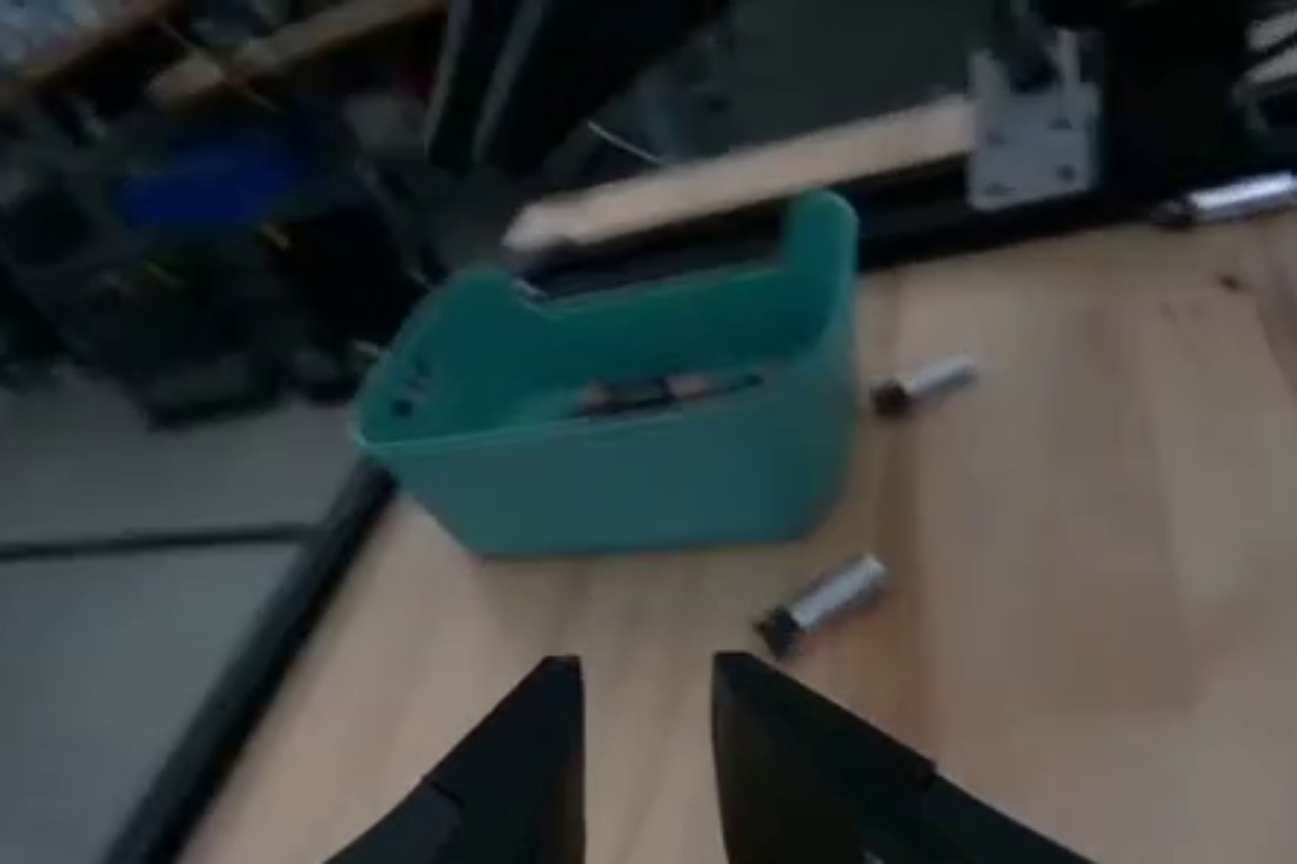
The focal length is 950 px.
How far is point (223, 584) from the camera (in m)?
2.12
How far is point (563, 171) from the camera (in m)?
2.92
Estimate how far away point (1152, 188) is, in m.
0.41
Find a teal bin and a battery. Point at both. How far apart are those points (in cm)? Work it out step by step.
Teal bin: pixel (712, 470), depth ~ 33.9 cm
Battery: pixel (850, 587), depth ~ 32.5 cm
Difference across the image ~ 6.1 cm
Depth difference = 33.9 - 32.5 = 1.4 cm
Straight-line distance = sqrt(difference across the image**2 + depth difference**2) = sqrt(6.1**2 + 1.4**2) = 6.3 cm
